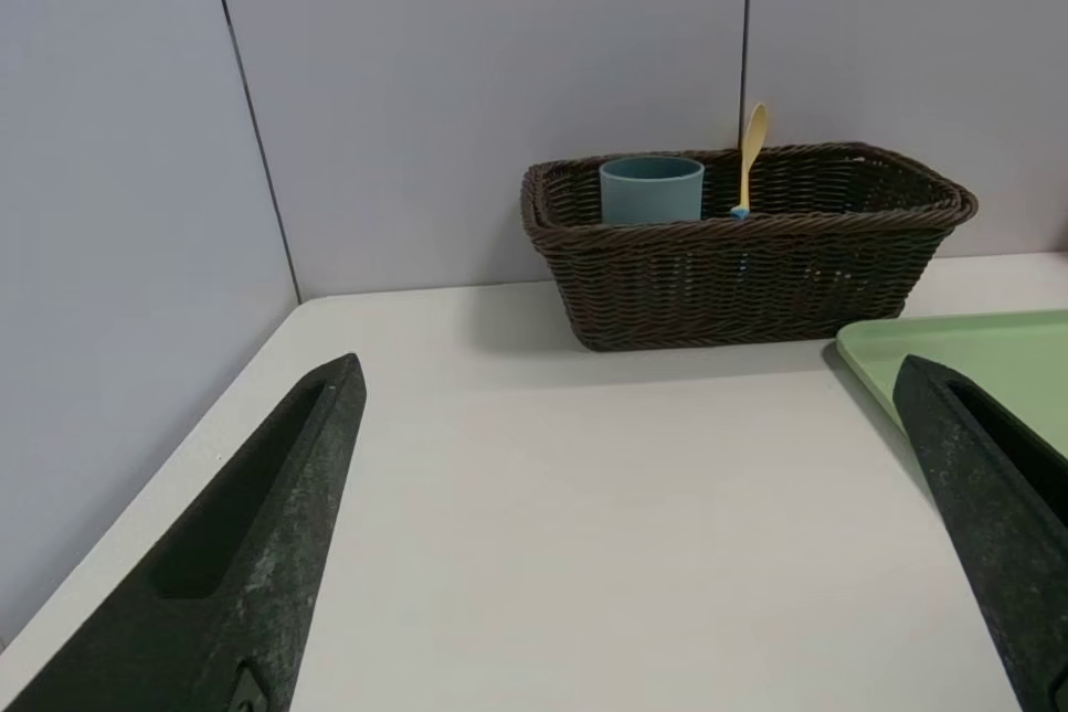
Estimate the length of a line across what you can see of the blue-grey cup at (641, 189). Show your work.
True span ≈ 6.7 cm
Opposite edges: (601, 189), (701, 189)
Apparent span = 701 − 601 = 100 px
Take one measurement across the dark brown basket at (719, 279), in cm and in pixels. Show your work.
True span ≈ 25.3 cm
Opposite edges: (545, 257), (946, 234)
Apparent span = √((946 − 545)² + (257 − 234)²) = 402 px
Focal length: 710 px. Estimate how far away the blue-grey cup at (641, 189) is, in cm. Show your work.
Depth = focal length × true span ÷ apparent span = 710 × 6.7 ÷ 100 = 47.6 cm
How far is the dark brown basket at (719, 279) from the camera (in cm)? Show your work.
Depth = focal length × true span ÷ apparent span = 710 × 25.3 ÷ 402 = 44.7 cm
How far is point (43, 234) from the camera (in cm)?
35.5
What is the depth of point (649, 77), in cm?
57.2
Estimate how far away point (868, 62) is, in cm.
56.8
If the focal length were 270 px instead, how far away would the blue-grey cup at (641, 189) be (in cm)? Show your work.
Depth = focal length × true span ÷ apparent span = 270 × 6.7 ÷ 100 = 18.1 cm
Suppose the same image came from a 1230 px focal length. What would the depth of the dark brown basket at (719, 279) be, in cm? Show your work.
Depth = focal length × true span ÷ apparent span = 1230 × 25.3 ÷ 402 = 77.4 cm
